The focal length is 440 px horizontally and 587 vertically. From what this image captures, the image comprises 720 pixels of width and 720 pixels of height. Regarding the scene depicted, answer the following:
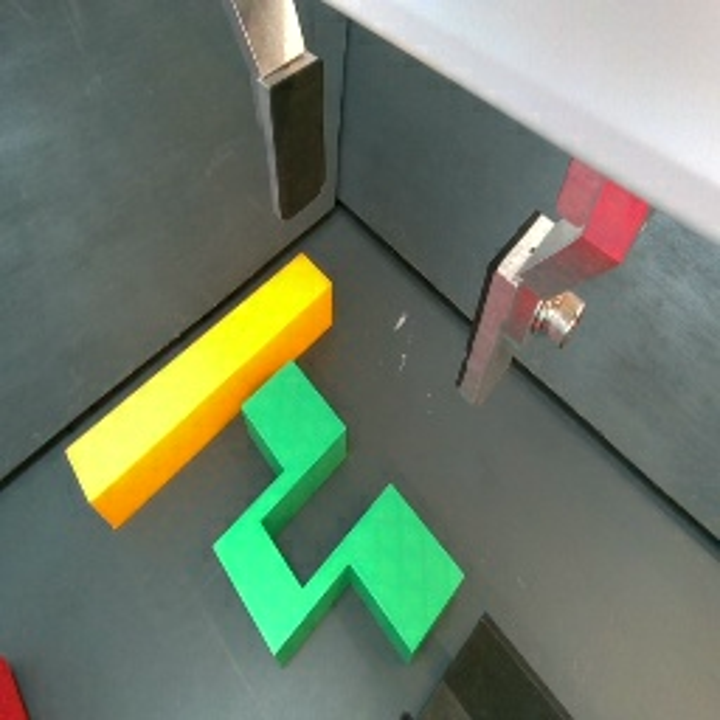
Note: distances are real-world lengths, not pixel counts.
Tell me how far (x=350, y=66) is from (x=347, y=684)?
1.255 feet

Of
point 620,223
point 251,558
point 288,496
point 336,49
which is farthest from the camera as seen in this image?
point 336,49

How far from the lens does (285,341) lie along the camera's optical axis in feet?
1.105

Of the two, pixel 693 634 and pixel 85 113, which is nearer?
pixel 693 634

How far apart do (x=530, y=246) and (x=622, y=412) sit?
0.828ft

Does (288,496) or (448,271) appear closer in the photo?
(288,496)

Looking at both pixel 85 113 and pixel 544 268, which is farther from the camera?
pixel 85 113

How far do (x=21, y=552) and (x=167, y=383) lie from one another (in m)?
0.124

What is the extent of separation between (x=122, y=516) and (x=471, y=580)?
23.1 cm

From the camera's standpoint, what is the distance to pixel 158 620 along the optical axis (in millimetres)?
269

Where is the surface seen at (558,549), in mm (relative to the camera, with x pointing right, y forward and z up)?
(136, 289, -93)

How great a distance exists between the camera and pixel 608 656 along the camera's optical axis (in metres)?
0.260

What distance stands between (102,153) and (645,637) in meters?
0.443

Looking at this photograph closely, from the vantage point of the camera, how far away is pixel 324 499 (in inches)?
11.98

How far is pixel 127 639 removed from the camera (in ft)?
0.865

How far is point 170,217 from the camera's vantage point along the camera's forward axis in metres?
0.353

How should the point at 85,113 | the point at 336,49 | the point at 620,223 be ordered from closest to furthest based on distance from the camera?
the point at 620,223 < the point at 85,113 < the point at 336,49

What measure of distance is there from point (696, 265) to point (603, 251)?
0.809 ft

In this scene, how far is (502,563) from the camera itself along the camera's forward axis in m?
0.285

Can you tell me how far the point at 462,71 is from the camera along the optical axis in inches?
2.71

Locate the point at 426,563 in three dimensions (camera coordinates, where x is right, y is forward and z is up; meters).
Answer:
(0.043, 0.255, -0.087)

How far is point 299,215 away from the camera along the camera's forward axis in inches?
16.20

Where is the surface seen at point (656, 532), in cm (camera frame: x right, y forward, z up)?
(20.6, 29.4, -8.6)
